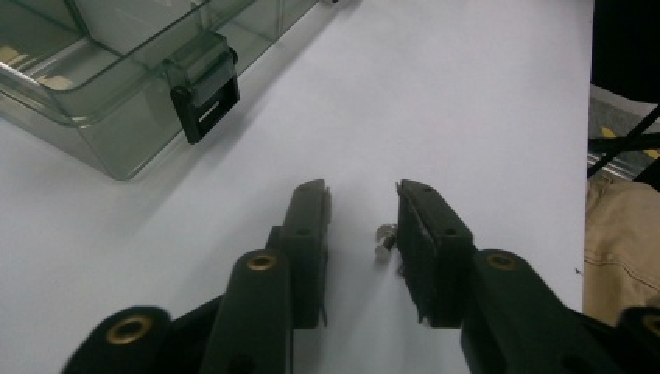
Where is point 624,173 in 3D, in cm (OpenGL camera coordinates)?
(106.7, 4.9, -121.4)

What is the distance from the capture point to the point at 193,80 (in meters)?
0.10

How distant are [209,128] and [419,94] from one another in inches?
3.86

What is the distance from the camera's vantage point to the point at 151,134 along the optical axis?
10.8cm

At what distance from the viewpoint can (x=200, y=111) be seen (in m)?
0.11

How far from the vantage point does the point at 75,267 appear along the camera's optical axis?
0.315 ft

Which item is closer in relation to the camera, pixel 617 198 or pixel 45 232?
pixel 45 232

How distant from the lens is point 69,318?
0.09m

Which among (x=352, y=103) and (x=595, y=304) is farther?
(x=595, y=304)

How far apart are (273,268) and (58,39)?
0.14m

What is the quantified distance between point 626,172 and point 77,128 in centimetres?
161.1

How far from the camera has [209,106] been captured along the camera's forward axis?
0.12m

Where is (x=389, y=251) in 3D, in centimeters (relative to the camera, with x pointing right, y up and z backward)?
(2.1, -2.2, -11.7)

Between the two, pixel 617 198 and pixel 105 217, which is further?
pixel 617 198

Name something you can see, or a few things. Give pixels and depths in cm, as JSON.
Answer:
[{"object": "white counter", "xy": [481, 100], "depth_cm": 16.8}]

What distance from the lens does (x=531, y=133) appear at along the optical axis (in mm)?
162

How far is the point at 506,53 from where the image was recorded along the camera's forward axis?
19.4 cm

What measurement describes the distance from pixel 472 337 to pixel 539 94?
0.530 ft
